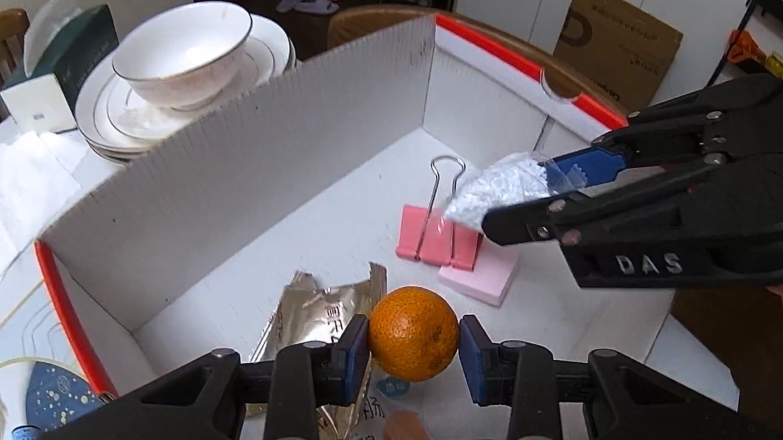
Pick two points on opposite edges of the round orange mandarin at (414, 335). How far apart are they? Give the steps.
True size: about 3.5 cm
Edges: (414, 286), (414, 382)
Apparent size = 382 - 286 = 96 px
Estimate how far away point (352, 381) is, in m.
0.10
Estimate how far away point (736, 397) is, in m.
0.23
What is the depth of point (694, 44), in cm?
121.2
